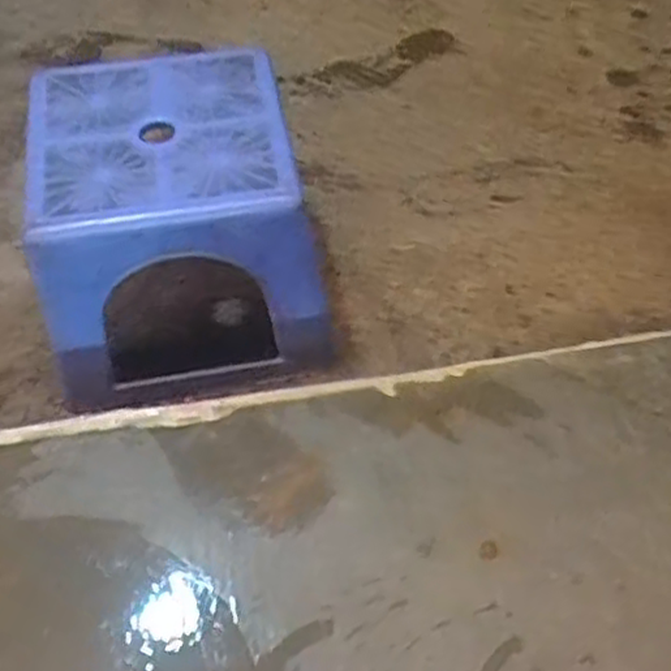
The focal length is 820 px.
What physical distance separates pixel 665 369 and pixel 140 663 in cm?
42.2

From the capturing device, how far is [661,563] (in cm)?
52.7

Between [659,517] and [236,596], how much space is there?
0.284 meters

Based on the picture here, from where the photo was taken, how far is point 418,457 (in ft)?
1.847

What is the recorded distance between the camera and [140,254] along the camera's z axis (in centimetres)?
62.9

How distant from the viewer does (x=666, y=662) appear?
1.592 feet

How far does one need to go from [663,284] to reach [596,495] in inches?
15.06

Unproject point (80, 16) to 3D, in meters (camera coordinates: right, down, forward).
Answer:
(-0.365, -0.457, 1.169)

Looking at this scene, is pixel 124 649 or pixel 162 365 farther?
pixel 162 365

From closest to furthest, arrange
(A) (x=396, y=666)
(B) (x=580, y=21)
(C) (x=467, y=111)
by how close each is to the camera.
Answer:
(A) (x=396, y=666)
(C) (x=467, y=111)
(B) (x=580, y=21)

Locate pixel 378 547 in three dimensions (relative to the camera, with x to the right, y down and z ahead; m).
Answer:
(0.028, 0.137, 0.528)

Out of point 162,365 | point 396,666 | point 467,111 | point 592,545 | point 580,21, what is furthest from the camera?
point 580,21

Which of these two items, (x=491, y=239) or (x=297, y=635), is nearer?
(x=297, y=635)

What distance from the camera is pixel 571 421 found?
0.587m

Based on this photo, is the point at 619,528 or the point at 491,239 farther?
the point at 491,239

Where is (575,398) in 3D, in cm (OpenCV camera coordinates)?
(17.6, 4.6, 59.9)

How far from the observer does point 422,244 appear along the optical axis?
882 millimetres

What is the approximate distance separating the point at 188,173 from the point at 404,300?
0.276 m

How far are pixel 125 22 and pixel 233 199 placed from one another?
27.67 inches

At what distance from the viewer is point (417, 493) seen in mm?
549

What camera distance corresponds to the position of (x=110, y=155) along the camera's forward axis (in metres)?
0.653

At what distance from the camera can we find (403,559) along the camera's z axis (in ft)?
1.722

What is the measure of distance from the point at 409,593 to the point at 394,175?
0.558 metres
